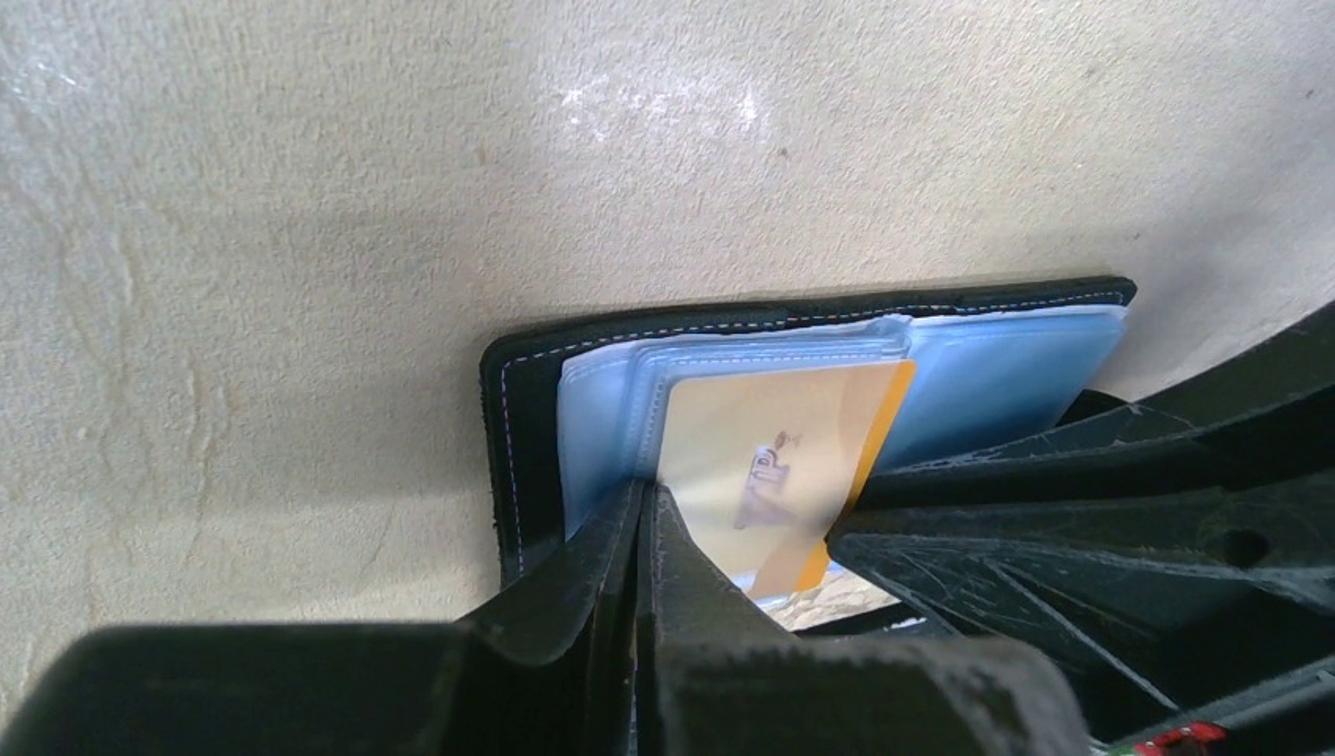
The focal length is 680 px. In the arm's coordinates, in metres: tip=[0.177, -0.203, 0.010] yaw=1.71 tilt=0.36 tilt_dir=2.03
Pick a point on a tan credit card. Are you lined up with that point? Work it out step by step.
Tan credit card: pixel (772, 441)
Going straight down, the gripper lands at: (631, 469)
Gap right in the picture ≈ 0.029 m
Gap up in the picture ≈ 0.008 m
Picture right, in the arm's axes = (cos(yaw), sin(yaw)) = (cos(1.71), sin(1.71)) = (-0.139, 0.990)
Picture up, in the arm's axes = (-sin(yaw), cos(yaw)) = (-0.990, -0.139)
Move = gap right · picture right + gap up · picture up = 0.029 · (-0.139, 0.990) + 0.008 · (-0.990, -0.139) = (-0.012, 0.028) m
Goal = tip + move = (0.177, -0.203) + (-0.012, 0.028) = (0.165, -0.175) m
Distance to move = √((-0.012)² + 0.028²) = 0.030 m
Lined up (within 0.02 m)? 0.030 ≥ 0.02, so no
